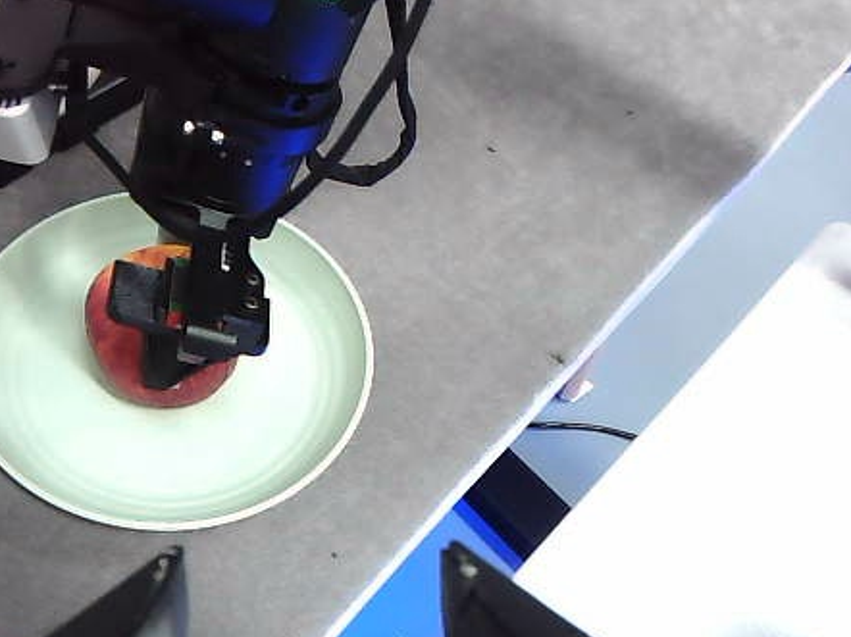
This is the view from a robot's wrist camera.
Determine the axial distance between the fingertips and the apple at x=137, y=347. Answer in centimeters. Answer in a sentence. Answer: The remaining forward travel before the fingers are even with the apple at x=137, y=347 is 26.0 cm.
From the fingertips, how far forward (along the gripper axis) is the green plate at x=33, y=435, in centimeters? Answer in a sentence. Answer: Along the gripper's pointing direction, the green plate at x=33, y=435 lies ahead of the fingertips by 26.1 cm.
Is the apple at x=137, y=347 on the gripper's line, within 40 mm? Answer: No
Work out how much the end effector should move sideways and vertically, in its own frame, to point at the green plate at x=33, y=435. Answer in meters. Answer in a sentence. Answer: In the gripper frame, pointing the fingers straight at the green plate at x=33, y=435 calls for a shift of 0.131 m left and 0.088 m down.
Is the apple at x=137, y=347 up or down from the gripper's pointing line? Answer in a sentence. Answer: To aim directly at the apple at x=137, y=347, the end effector must shift, in its own frame, down.
